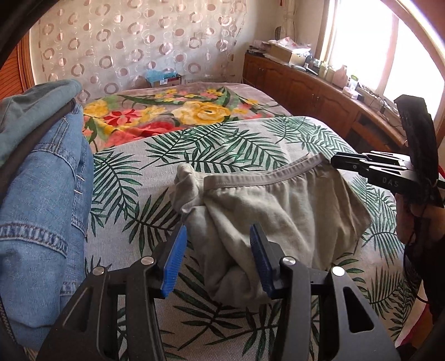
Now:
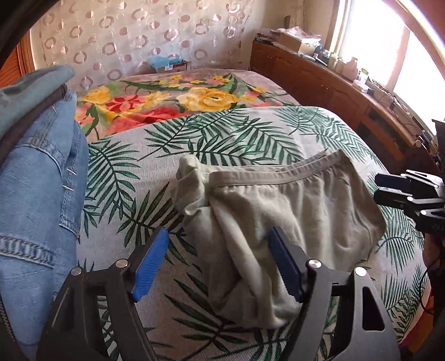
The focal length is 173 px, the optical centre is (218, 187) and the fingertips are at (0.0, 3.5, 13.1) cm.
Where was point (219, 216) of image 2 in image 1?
[213, 214]
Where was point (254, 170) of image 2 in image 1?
[243, 174]
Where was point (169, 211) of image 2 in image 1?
[168, 212]
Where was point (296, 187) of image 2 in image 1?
[282, 187]
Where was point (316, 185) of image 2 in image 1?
[300, 184]
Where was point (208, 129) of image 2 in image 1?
[202, 141]
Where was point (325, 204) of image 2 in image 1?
[309, 200]
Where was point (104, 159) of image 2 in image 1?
[109, 168]
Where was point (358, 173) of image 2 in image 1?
[339, 173]
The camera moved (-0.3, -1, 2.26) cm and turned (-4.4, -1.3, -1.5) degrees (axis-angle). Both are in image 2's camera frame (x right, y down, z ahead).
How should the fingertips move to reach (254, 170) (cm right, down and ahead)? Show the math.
Same point in image 1: (243, 174)
Lens distortion: small
Without the rotation = (243, 174) rotated by (4.4, 1.3, 1.5) degrees = (248, 161)
Disparity in y = 161 - 170 = -9 px, too small to triangulate
Depth ~ 14.1 cm
Right of the camera = (x - centre x) * depth / focal length = (254 - 218) * 14.1 / 173 = 2.9 cm
Down from the camera = (y - centre y) * depth / focal length = (170 - 187) * 14.1 / 173 = -1.4 cm
From the fingertips = (right, down, depth) - fingertips = (2.9, -1.4, 14.1) - (0.0, 3.5, 13.1) = (2.9, -4.9, 1.0) cm
Would closing now pinch that exact spot? no
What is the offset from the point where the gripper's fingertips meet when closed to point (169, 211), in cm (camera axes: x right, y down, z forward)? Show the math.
Same point in image 1: (168, 212)
Lens distortion: small
Without the rotation = (168, 212) rotated by (4.4, 1.3, 1.5) degrees = (172, 197)
Disparity in y = 197 - 211 = -14 px
Pixels from centre = 197 - 187 = 10 px
Depth = (focal length * move down - pixels from centre * move ahead) / disparity = (173 * (-1) - 10 * 2.26) / (-14) = (-173 - 22.6) / (-14) = -195.6 / (-14) = 14.0 cm
Right of the camera = (x - centre x) * depth / focal length = (169 - 218) * 14.0 / 173 = -4.0 cm
Down from the camera = (y - centre y) * depth / focal length = (211 - 187) * 14.0 / 173 = 1.9 cm
From the fingertips = (right, down, depth) - fingertips = (-4.0, 1.9, 14.0) - (0.0, 3.5, 13.1) = (-4.0, -1.6, 0.9) cm
Would closing now pinch that exact spot? maybe
